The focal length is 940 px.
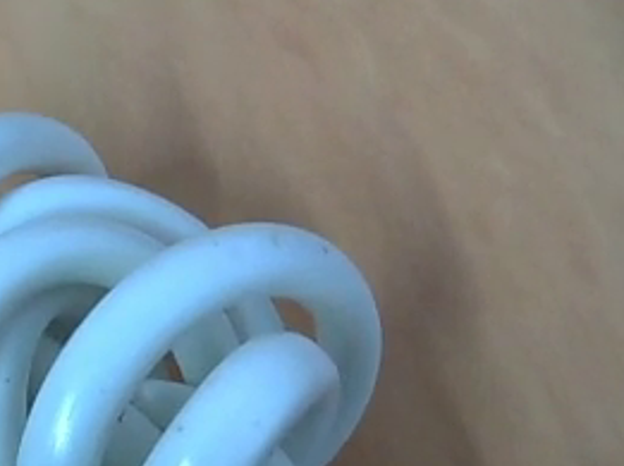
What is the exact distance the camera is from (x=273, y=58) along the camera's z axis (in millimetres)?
128

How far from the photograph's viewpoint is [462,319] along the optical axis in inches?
4.79

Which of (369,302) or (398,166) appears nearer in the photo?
(369,302)

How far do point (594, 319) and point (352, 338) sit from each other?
0.040m

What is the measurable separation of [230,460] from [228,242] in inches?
0.76

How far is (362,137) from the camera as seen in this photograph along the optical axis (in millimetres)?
127

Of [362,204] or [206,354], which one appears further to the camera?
[362,204]

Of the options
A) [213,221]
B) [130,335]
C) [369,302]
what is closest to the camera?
[130,335]

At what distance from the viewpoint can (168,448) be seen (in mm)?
75

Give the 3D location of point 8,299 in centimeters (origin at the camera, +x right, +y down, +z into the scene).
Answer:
(-2.7, 0.6, 8.1)

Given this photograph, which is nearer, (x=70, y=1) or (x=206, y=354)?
(x=206, y=354)

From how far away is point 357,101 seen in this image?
0.128 m

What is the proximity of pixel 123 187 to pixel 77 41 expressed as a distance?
0.137 ft

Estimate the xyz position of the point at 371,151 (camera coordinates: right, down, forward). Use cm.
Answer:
(0.8, -1.1, 12.6)

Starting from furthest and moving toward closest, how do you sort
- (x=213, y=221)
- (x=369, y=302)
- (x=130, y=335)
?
(x=213, y=221) > (x=369, y=302) > (x=130, y=335)

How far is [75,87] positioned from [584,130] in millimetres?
68

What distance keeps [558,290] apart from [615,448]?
0.020 m

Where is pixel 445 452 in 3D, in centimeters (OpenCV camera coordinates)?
(1.6, 2.7, 11.8)

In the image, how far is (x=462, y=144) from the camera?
0.417 feet

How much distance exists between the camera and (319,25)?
130 millimetres

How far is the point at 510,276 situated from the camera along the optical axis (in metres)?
0.123

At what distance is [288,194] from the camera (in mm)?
124
